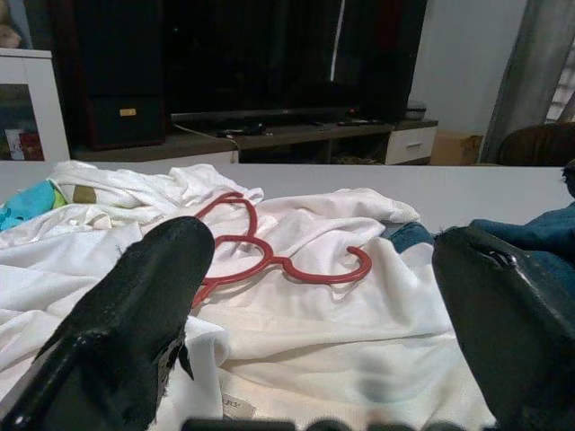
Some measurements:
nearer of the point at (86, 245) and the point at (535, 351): the point at (535, 351)
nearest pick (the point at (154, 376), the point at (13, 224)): the point at (154, 376)
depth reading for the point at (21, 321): 183 millimetres
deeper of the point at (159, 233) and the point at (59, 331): the point at (159, 233)
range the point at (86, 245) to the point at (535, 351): 239 millimetres
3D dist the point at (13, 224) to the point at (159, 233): 396 millimetres
